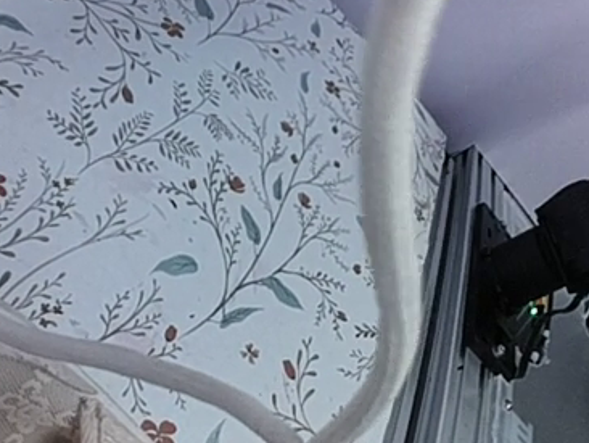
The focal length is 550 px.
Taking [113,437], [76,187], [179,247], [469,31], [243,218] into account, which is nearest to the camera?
[113,437]

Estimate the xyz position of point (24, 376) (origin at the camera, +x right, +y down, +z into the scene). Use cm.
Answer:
(-7.5, 4.4, 13.8)

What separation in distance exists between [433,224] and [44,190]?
342 mm

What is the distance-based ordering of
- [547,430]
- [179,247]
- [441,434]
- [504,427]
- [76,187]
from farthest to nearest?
[547,430], [504,427], [441,434], [179,247], [76,187]

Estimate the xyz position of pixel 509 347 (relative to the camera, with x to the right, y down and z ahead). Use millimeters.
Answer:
(183, 110, 439)

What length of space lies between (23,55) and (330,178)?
22.3 cm

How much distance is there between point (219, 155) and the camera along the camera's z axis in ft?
1.028

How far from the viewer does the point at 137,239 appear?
0.248 metres

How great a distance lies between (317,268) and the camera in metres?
0.331

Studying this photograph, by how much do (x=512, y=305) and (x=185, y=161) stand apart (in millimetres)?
327

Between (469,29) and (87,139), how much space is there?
0.470 m

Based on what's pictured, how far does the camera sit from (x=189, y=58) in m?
0.334

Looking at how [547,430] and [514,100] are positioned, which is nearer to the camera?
[547,430]

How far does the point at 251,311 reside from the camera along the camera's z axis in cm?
27.7

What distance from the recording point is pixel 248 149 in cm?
33.6

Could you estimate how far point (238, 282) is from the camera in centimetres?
28.1

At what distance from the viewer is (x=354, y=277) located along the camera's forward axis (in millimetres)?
352

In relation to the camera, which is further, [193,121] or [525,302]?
[525,302]

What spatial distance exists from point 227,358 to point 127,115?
13.5 cm

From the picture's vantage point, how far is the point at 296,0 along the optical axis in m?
0.491

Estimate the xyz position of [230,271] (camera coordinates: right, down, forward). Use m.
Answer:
(-0.033, 0.026, 0.280)

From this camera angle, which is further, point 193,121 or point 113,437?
point 193,121

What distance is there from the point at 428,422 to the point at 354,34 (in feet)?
1.288
